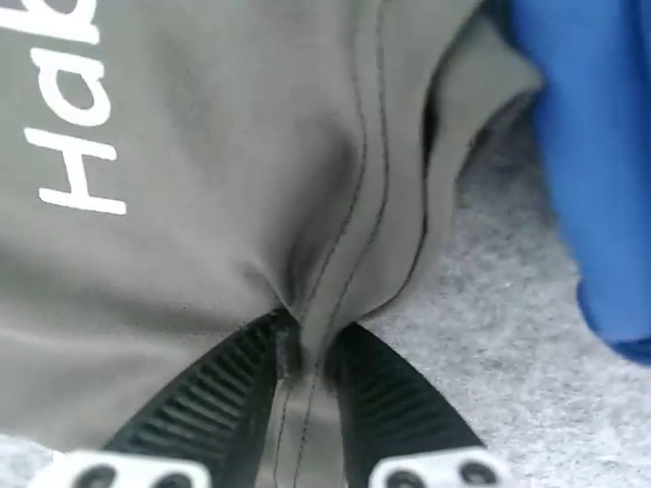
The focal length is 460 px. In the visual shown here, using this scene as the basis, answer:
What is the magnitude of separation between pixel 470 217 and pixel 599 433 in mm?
82

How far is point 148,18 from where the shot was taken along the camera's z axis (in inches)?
2.86

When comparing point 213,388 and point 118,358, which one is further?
point 118,358

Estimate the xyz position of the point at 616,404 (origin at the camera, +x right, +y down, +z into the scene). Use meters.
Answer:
(0.074, 0.042, 0.121)

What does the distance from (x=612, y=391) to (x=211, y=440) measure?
101mm

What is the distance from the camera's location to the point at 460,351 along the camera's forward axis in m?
0.116

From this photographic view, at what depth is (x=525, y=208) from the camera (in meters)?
0.093

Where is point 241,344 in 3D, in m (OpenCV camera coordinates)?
(-0.021, 0.023, 0.105)

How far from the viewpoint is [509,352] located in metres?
0.115

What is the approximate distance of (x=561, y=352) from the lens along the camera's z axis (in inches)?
4.45

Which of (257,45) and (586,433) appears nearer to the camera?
(257,45)

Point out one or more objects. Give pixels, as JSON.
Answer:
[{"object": "blue shirt", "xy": [590, 153]}, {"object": "olive shirt", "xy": [255, 183]}]

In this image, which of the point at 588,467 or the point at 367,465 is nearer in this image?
the point at 367,465

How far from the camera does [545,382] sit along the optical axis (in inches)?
4.70

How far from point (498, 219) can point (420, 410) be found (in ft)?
0.137

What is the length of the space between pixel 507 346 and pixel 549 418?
31 millimetres

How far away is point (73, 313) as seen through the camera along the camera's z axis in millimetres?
113

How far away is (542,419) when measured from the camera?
0.128 metres
